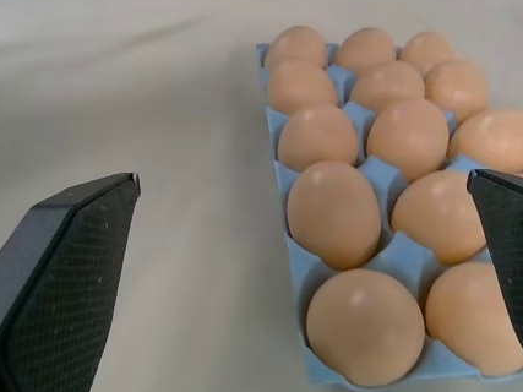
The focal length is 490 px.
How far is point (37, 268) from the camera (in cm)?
6.3
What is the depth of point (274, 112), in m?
0.28
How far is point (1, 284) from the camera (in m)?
0.06
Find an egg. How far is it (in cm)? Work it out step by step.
Pixel: (364, 321)
Edges: (318, 291), (416, 362)
Apparent size = √((416 − 318)² + (362 − 291)²) = 121 px
Actual size ≈ 4.3 cm
Depth = focal length × actual size / apparent size = 490 × 4.3 / 121 = 17.4 cm
